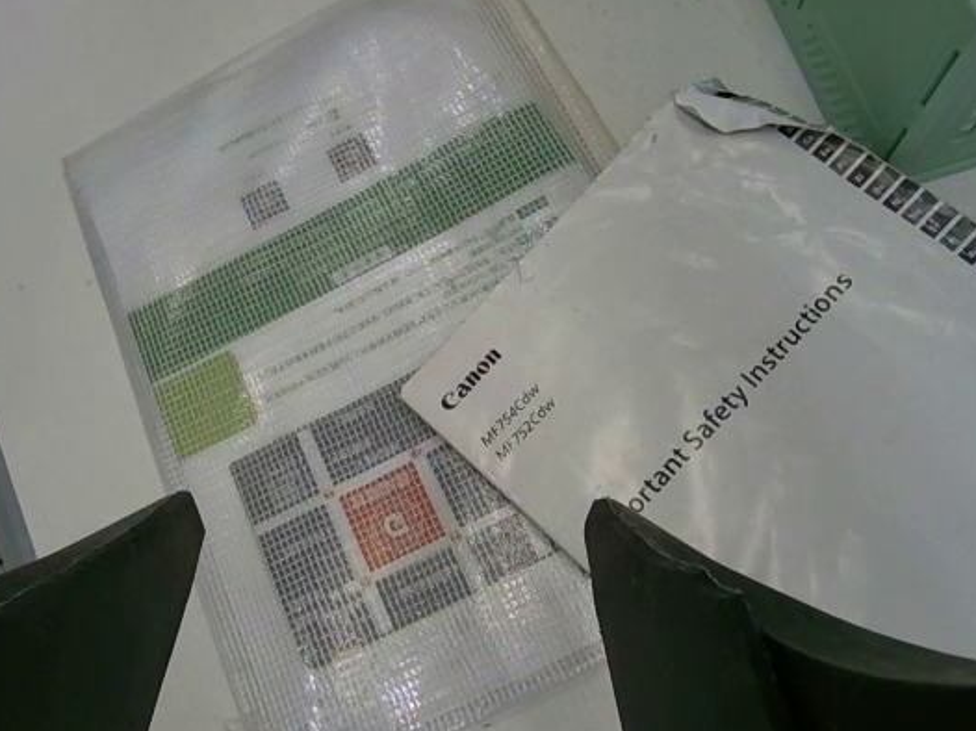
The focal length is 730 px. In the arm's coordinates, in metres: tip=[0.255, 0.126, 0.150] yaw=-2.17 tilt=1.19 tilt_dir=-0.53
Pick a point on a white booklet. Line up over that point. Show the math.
White booklet: at (752, 346)
Spot straight below the gripper: (466, 582)
Error right in the picture ≈ 0.108 m
Error up in the picture ≈ 0.082 m
Picture right, in the arm's axes = (cos(yaw), sin(yaw)) = (cos(-2.17), sin(-2.17)) = (-0.564, -0.826)
Picture up, in the arm's axes = (-sin(yaw), cos(yaw)) = (0.826, -0.564)
Move = error right * picture right + error up * picture up = 0.108 * (-0.564, -0.826) + 0.082 * (0.826, -0.564) = (0.007, -0.135) m
Goal = tip + move = (0.255, 0.126) + (0.007, -0.135) = (0.262, -0.009) m
Length of the move = sqrt(0.007^2 + (-0.135)^2) = 0.135 m
Lined up before moving (within 0.02 m)? 0.135 >= 0.02, so no
